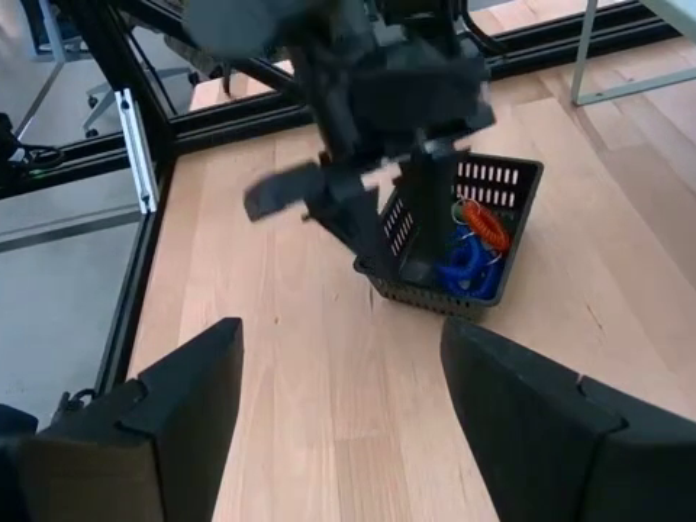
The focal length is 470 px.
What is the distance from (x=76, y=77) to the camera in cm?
289.3

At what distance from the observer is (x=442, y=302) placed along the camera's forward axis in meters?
0.380

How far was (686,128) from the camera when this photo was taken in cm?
48.6

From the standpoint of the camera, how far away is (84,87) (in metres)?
2.767

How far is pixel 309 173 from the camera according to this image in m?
0.260

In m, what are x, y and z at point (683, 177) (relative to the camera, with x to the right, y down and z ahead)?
(0.298, -0.075, 0.448)

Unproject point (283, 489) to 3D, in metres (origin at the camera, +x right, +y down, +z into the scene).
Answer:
(-0.046, 0.163, 0.332)

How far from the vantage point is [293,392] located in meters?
0.379

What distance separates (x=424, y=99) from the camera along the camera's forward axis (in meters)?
0.265

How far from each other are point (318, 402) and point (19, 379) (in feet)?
5.061

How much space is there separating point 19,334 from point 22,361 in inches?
5.40

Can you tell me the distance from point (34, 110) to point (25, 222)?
111.0 cm

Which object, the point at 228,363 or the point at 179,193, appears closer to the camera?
the point at 228,363

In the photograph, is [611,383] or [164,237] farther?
[164,237]

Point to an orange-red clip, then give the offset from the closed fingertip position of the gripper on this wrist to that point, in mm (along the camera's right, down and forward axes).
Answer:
(479, 222), offset (110, -51, 302)

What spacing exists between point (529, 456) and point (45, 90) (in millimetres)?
3612

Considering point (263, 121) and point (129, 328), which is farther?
point (263, 121)

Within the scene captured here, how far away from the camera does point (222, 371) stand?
0.084 m
